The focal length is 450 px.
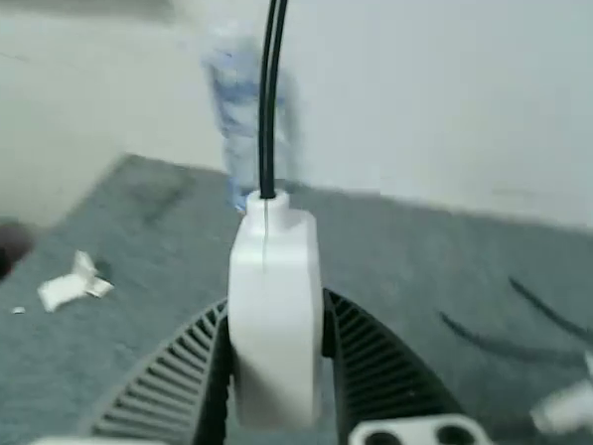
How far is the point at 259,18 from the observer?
46.5 cm

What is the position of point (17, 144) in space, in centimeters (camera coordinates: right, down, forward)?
(-44.7, -12.5, 72.3)

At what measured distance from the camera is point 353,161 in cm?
55.2

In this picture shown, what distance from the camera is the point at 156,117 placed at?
600 millimetres

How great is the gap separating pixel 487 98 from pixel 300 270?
415mm

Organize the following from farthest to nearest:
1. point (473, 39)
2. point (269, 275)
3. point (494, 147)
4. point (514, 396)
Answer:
point (494, 147) > point (473, 39) > point (514, 396) > point (269, 275)

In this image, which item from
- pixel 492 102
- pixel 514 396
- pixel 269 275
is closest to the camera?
pixel 269 275

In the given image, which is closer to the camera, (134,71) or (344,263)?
(344,263)

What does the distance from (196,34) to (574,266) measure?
484 millimetres

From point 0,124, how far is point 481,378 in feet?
2.471

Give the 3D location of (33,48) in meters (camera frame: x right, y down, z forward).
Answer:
(-0.339, -0.224, 0.581)

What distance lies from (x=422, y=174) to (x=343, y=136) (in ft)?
0.346

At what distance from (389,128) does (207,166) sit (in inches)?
10.49

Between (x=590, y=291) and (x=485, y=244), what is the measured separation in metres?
0.111

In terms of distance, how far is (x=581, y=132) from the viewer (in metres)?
0.444

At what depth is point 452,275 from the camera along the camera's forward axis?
1.586 feet

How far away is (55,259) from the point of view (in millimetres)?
533

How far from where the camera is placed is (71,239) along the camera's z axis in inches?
21.84

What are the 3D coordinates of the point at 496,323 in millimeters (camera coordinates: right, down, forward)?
(196, 99, 439)

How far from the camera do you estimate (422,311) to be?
1.488 feet

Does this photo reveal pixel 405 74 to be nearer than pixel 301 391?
No

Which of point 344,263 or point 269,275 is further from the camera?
point 344,263

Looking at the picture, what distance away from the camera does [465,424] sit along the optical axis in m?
0.075
